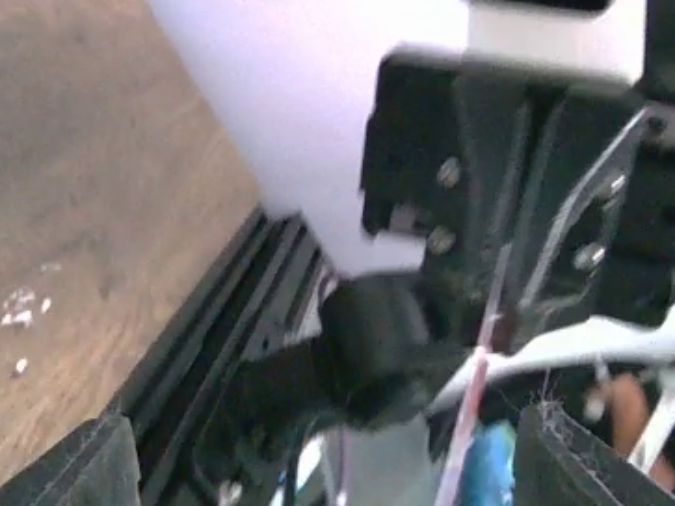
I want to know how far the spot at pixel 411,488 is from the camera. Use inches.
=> Depth: 28.5 in.
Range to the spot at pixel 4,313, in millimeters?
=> Approximately 347 mm.
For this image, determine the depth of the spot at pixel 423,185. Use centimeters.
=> Around 22.4 cm.
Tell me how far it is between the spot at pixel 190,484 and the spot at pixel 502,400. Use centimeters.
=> That's roughly 46.5 cm.
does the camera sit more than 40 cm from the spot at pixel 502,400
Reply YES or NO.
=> YES.
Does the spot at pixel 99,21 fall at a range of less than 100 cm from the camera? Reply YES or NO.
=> YES.
